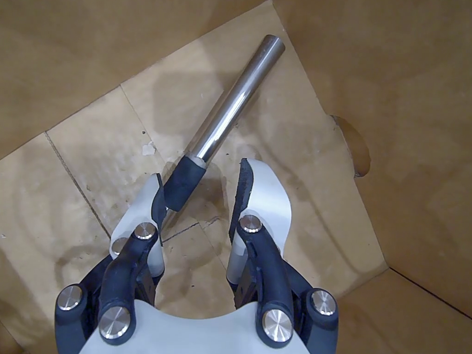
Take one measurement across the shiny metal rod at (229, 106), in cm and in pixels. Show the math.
True size ≈ 9.5 cm
Edge pixels: (193, 160), (278, 38)
Apparent size = √((278 − 193)² + (160 − 38)²) = 149 px
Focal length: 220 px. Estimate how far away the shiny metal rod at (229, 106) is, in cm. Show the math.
Depth = focal length × true size ÷ apparent size = 220 × 9.5 ÷ 149 = 14.0 cm
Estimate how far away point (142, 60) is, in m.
0.133
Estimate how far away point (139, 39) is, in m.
0.112
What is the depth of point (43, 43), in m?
0.081
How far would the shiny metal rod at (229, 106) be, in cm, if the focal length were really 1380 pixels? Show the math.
Depth = focal length × true size ÷ apparent size = 1380 × 9.5 ÷ 149 = 88.0 cm
